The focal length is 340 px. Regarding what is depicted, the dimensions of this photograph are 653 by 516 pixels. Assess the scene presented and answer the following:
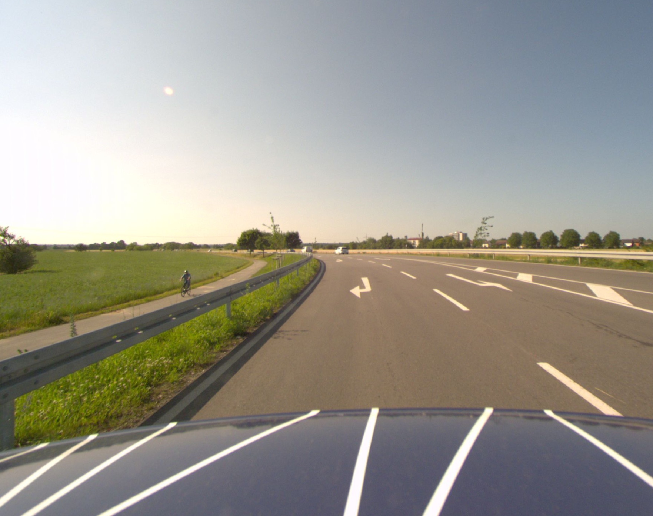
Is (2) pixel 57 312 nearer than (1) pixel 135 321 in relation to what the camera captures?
No

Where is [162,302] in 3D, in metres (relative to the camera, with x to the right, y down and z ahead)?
(-9.37, 2.57, 21.74)

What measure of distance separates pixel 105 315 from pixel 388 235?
166ft

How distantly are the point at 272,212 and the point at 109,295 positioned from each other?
15071mm

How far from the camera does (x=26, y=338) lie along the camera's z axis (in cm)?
1349

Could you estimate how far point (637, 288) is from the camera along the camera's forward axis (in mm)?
8674

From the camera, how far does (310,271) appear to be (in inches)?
710

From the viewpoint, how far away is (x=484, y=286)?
10.3 metres

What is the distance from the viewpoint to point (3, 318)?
14.9 metres

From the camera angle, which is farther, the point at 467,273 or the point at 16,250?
the point at 16,250

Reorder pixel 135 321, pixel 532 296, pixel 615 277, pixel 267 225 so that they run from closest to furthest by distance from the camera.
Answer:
pixel 532 296 < pixel 615 277 < pixel 135 321 < pixel 267 225

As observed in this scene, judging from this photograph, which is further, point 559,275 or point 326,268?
point 326,268

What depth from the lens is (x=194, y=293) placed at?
1038 inches

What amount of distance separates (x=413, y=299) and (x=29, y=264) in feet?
206

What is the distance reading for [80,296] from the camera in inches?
824

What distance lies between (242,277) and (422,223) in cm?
2586

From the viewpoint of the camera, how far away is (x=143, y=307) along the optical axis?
2016 cm

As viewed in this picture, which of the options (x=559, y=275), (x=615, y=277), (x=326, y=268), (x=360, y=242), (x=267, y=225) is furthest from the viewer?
(x=360, y=242)

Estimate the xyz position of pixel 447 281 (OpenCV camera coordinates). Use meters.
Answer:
(4.55, 0.87, 11.94)

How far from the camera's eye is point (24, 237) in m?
55.3

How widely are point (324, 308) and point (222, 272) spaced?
41.0m

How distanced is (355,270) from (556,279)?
9914 millimetres

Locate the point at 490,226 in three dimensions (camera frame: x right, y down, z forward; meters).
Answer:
(17.44, -3.28, 33.10)
